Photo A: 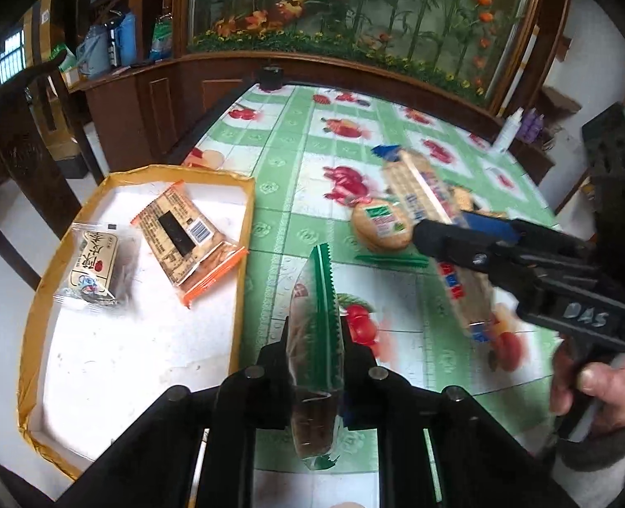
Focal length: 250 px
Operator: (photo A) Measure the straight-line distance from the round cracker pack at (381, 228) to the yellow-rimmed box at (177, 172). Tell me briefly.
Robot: Looks like 22.5 cm.
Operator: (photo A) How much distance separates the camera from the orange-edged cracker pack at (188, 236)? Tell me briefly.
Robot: Looks like 18.9 cm.
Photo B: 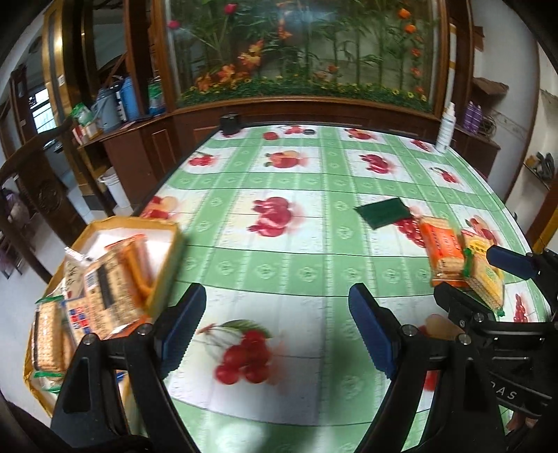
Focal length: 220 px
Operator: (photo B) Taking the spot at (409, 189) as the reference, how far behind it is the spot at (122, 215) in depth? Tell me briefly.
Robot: 119.5 cm, approximately.
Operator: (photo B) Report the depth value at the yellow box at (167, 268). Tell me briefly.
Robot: It's 21.4 cm away.
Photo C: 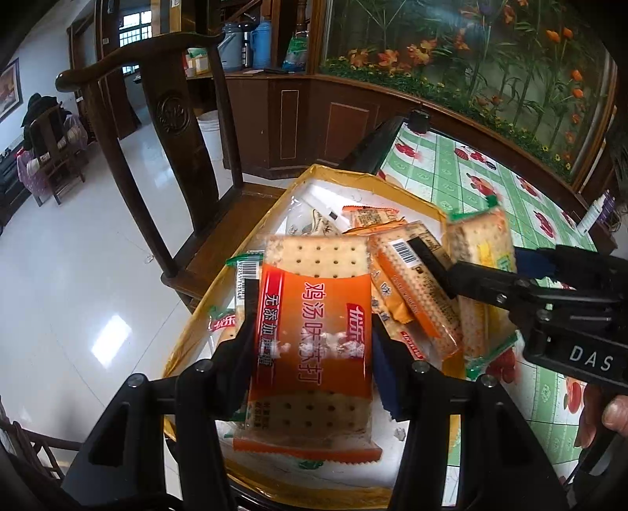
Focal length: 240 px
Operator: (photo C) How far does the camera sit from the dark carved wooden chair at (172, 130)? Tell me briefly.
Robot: Its depth is about 39.5 cm.
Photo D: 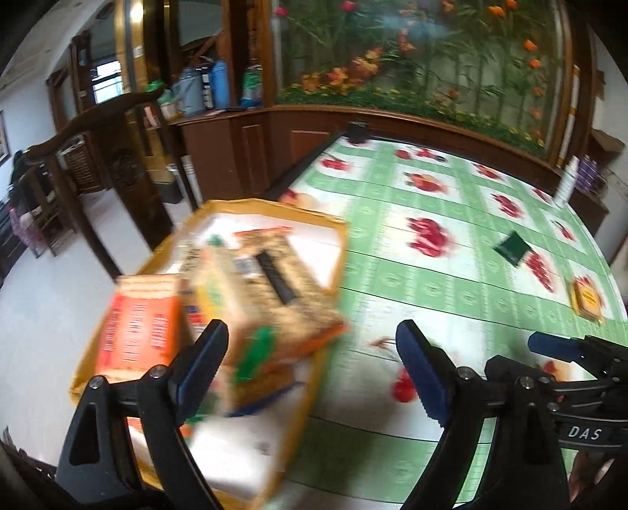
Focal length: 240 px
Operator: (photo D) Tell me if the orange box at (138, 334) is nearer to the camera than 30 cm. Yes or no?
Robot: yes
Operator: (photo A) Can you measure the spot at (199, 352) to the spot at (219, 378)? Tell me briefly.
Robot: I'd say 2.6 cm.
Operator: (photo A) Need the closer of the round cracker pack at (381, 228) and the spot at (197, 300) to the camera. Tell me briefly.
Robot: Pretty sure it's the spot at (197, 300).
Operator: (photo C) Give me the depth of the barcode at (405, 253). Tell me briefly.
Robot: I'd say 17.3 cm.
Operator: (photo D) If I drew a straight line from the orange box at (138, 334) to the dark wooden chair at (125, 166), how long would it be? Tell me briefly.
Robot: Roughly 52.5 cm in a straight line.
